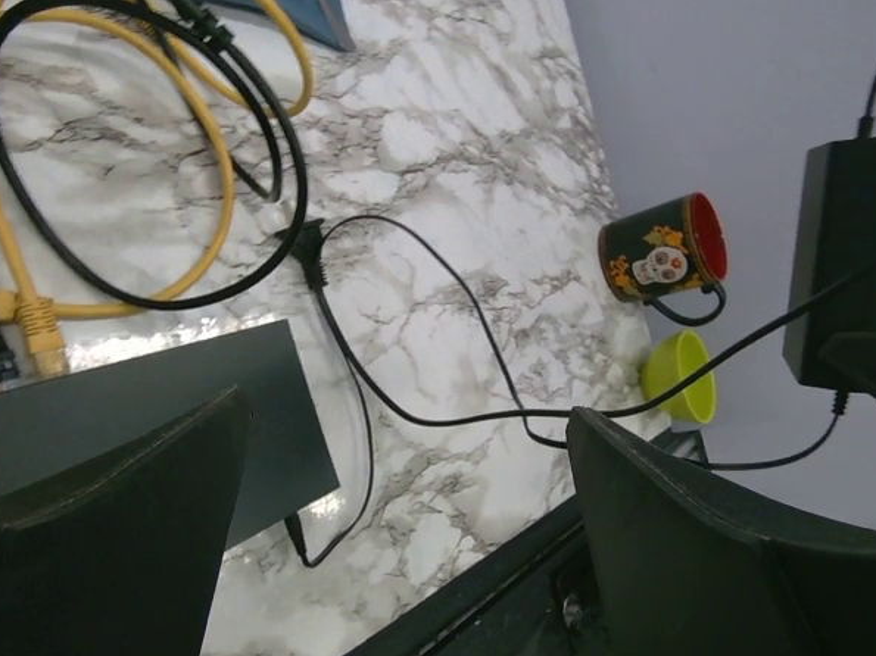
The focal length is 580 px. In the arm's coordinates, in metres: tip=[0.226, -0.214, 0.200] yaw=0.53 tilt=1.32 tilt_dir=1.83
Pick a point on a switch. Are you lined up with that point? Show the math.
Switch: pixel (131, 414)
Spot straight below the gripper: (135, 474)
Gap right in the picture ≈ -0.015 m
Gap up in the picture ≈ 0.022 m
Picture right, in the arm's axes = (cos(yaw), sin(yaw)) = (cos(0.53), sin(0.53)) = (0.863, 0.506)
Picture up, in the arm's axes = (-sin(yaw), cos(yaw)) = (-0.506, 0.863)
Move = gap right × picture right + gap up × picture up = -0.015 × (0.863, 0.506) + 0.022 × (-0.506, 0.863) = (-0.024, 0.011) m
New position = tip + move = (0.226, -0.214) + (-0.024, 0.011) = (0.202, -0.203) m
Length of the move = √((-0.024)² + 0.011²) = 0.026 m
Lined up (within 0.02 m)? 0.026 ≥ 0.02, so no
